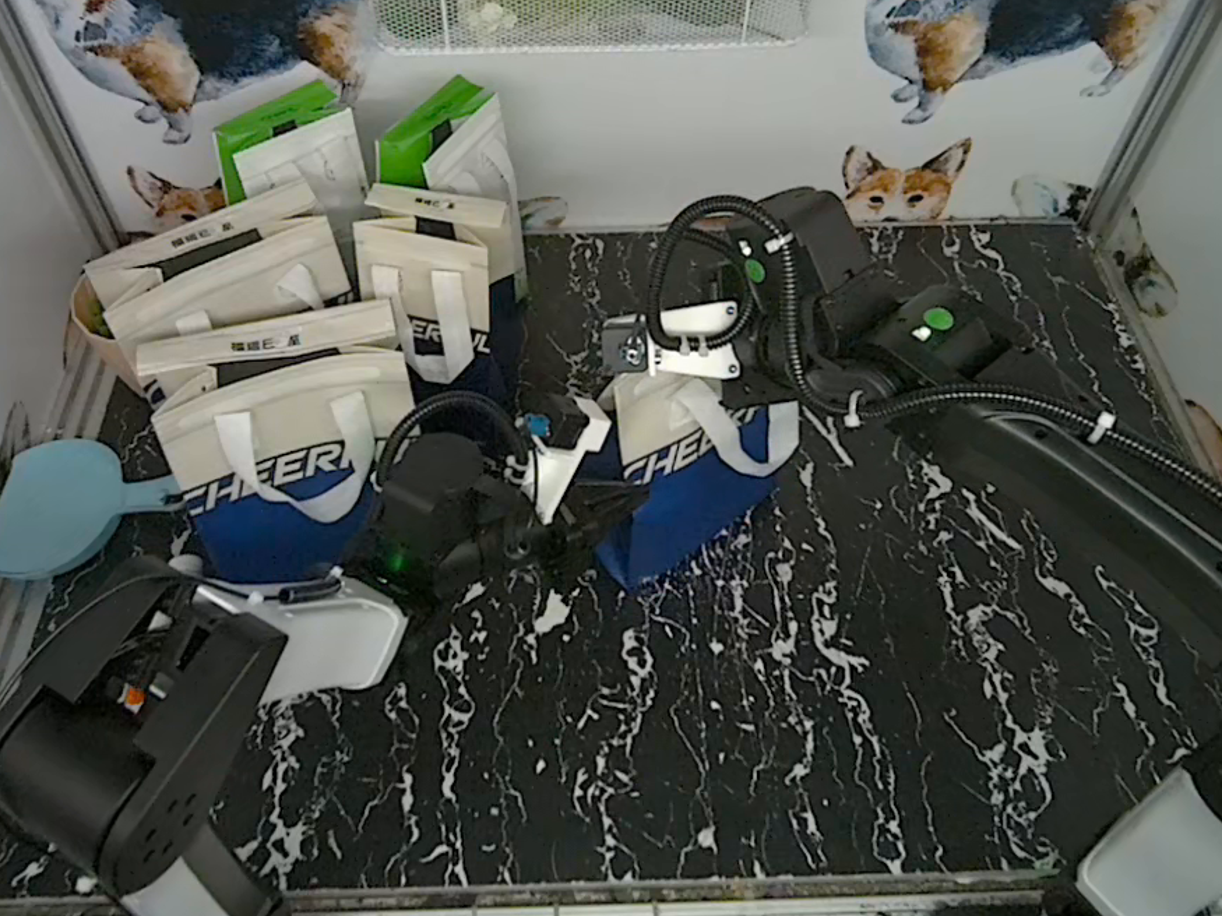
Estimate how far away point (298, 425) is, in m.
0.803
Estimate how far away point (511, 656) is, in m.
0.912
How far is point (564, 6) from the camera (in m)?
0.895
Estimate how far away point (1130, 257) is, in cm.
124.3
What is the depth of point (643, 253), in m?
1.230
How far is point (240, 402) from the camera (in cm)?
78.9
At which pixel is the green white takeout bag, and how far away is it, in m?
(306, 143), 0.965 m
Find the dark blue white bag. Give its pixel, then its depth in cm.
(421, 257), 86.7 cm
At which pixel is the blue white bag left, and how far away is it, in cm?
(282, 257), 88.1 cm
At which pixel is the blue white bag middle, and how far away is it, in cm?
(274, 439), 82.4 cm
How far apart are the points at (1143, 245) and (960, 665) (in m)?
0.593
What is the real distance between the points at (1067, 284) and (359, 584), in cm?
89.8
